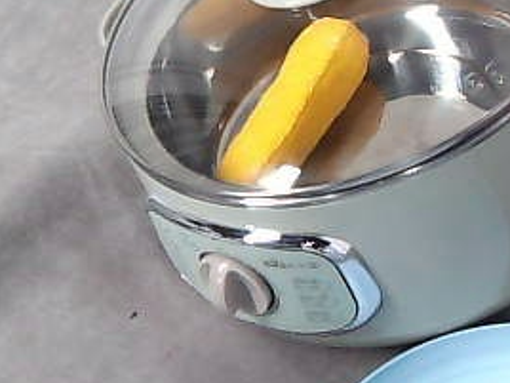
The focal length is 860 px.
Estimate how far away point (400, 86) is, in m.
0.513
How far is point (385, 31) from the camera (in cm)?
50.6
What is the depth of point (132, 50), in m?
0.461
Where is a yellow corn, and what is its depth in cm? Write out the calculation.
Position in the image: (322, 71)
Edges: (267, 88), (327, 128)
Span in pixels = sqrt((327 - 267)^2 + (128 - 88)^2) = 72 px
Physical span ≈ 4.0 cm
Distance from the camera = focal length * physical span / span in pixels = 860 * 4.0 / 72 = 47.8 cm
